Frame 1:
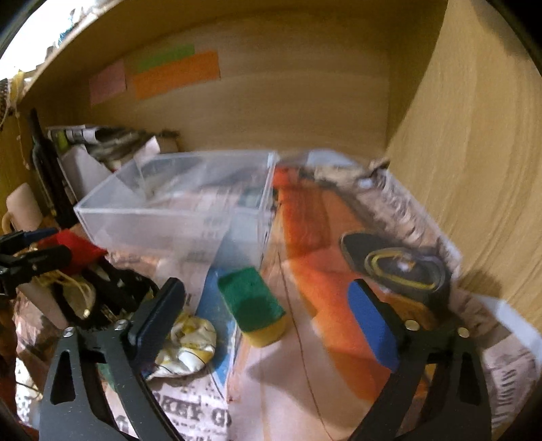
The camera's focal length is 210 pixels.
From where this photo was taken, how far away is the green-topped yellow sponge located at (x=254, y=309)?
The green-topped yellow sponge located at (x=254, y=309) lies at roughly 0.138m from the camera.

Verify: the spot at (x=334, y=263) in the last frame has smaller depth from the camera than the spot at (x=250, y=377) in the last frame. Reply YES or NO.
NO.

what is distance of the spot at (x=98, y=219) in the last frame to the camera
The spot at (x=98, y=219) in the last frame sits 0.198m from the camera.

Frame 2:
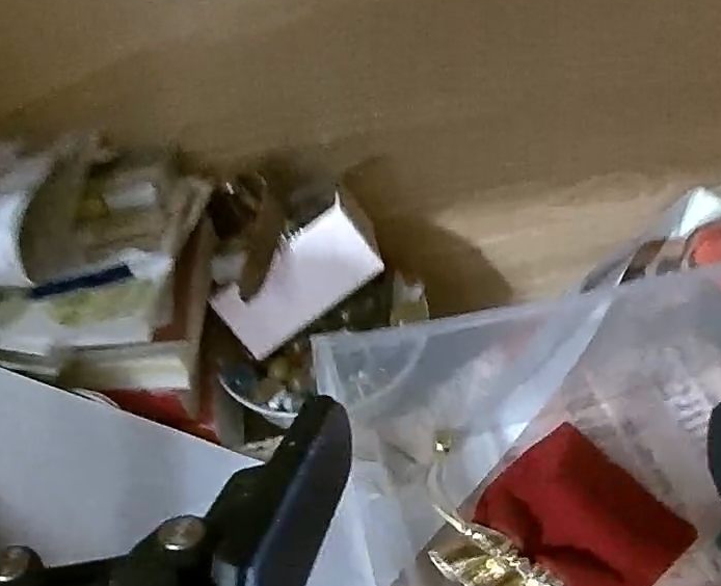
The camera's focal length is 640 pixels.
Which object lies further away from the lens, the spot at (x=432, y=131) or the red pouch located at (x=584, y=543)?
Of the spot at (x=432, y=131) and the red pouch located at (x=584, y=543), the one with the larger depth is the spot at (x=432, y=131).

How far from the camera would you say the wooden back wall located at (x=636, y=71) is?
From the lens, the wooden back wall located at (x=636, y=71) is about 0.299m away.

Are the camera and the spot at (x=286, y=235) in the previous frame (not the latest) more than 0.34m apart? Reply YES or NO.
NO.

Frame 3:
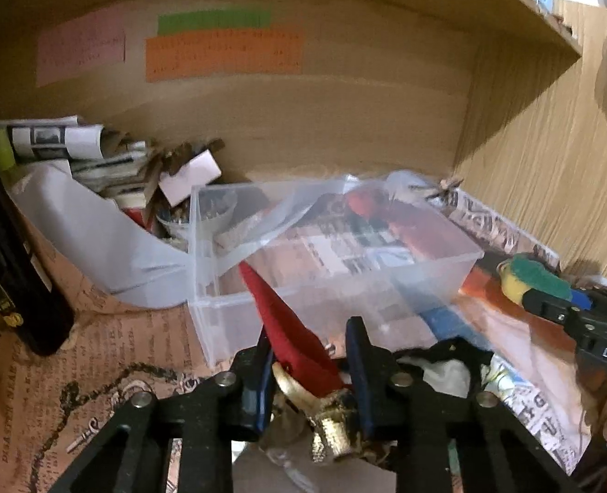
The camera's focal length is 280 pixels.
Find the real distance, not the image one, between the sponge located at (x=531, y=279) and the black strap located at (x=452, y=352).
The vector from the sponge located at (x=531, y=279) to the black strap located at (x=452, y=352) has a length of 0.089m.

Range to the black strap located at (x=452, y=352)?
Looking through the camera, the black strap located at (x=452, y=352) is about 0.163m away.

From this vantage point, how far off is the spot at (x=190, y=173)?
The range from the camera to the spot at (x=190, y=173) is 0.303m.

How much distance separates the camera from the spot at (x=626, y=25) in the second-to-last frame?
The spot at (x=626, y=25) in the second-to-last frame appears at a camera distance of 0.282m.

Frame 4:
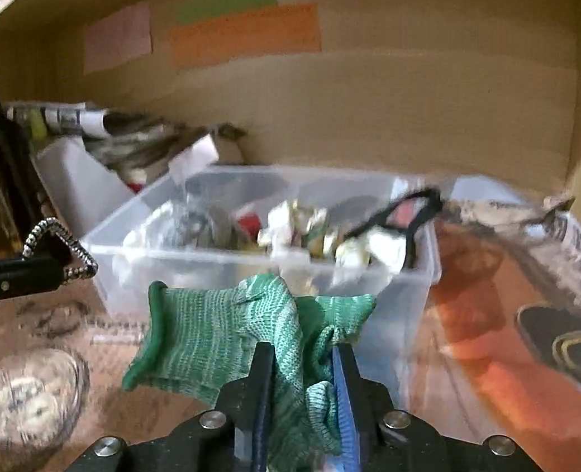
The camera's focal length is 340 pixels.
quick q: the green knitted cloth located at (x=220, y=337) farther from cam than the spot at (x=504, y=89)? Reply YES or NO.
NO.

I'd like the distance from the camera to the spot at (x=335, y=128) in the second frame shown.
The distance between the lens and the spot at (x=335, y=128) in the second frame shown is 0.307m.

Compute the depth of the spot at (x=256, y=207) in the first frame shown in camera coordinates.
From the lens, the spot at (x=256, y=207) in the first frame shown is about 0.311m away.

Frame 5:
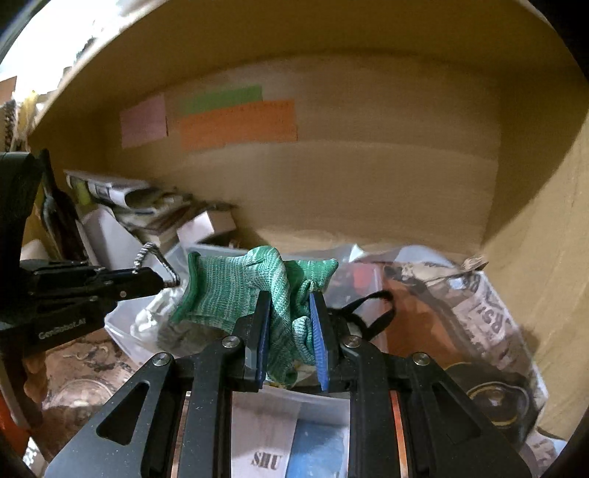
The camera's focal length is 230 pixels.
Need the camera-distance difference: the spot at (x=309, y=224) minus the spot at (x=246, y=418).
The front-to-back separation from the spot at (x=246, y=418) back to the spot at (x=309, y=224) is 0.200m.

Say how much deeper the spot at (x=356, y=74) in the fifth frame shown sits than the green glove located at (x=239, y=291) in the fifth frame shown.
The range offset of the spot at (x=356, y=74) in the fifth frame shown beyond the green glove located at (x=239, y=291) in the fifth frame shown is 0.095m.

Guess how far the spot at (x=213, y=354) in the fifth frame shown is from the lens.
The depth at the spot at (x=213, y=354) in the fifth frame shown is 0.068m.

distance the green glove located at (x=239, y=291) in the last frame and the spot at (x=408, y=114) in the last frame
Going straight from the green glove located at (x=239, y=291) in the last frame to the spot at (x=408, y=114) in the last frame covers 0.294m.

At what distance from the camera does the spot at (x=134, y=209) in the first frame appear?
The camera sees the spot at (x=134, y=209) in the first frame at a depth of 0.184m.

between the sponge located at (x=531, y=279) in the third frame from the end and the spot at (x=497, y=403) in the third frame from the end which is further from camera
Between the sponge located at (x=531, y=279) in the third frame from the end and the spot at (x=497, y=403) in the third frame from the end, the one lying at greater depth is the sponge located at (x=531, y=279) in the third frame from the end.

